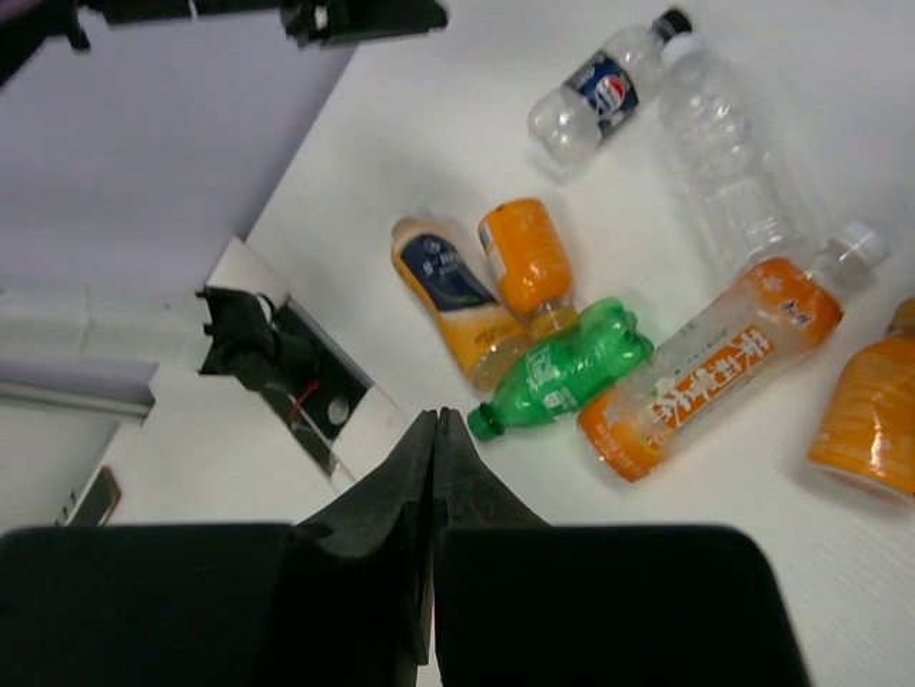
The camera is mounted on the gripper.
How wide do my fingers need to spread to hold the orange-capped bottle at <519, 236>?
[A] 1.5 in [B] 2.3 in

B

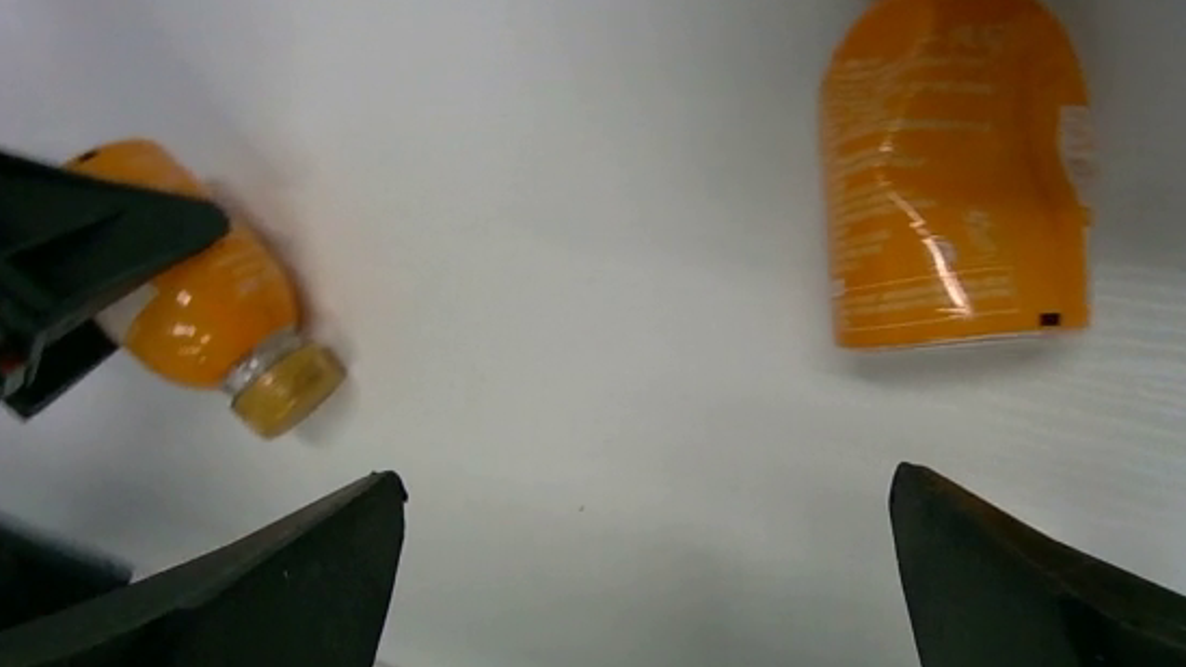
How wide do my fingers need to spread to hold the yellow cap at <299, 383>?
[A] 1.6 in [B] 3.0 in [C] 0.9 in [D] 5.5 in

C

